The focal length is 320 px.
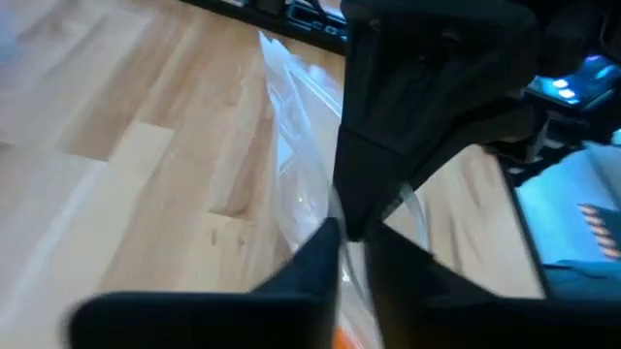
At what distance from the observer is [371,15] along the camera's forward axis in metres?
0.105

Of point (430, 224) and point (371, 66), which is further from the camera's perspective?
point (430, 224)

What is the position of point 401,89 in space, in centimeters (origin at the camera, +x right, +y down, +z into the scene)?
(3.1, -3.1, 10.9)

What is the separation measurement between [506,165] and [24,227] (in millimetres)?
536

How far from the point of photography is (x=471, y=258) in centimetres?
33.3

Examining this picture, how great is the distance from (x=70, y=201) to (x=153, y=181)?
0.195ft

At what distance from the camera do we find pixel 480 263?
0.334 metres

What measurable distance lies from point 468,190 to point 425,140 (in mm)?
330

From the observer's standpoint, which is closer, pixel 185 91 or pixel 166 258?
pixel 166 258

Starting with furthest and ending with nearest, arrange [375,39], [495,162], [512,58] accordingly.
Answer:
[495,162] > [375,39] > [512,58]

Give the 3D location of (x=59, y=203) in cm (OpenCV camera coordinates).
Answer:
(-19.2, 1.9, 23.5)

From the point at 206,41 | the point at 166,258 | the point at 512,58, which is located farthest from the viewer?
the point at 206,41

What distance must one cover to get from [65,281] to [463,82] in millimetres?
261

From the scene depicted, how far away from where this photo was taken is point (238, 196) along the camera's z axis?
11.30 inches

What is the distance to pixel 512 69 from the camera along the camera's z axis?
0.296ft

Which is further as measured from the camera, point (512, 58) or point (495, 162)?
point (495, 162)

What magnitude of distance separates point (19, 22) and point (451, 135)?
16.69 inches

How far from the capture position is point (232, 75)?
0.372 m

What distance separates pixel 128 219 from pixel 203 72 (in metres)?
0.193

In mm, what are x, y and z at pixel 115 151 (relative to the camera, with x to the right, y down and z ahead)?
(-172, -23, 272)

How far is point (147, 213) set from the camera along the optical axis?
0.825 feet

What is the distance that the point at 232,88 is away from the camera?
360 mm

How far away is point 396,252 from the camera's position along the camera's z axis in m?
0.076
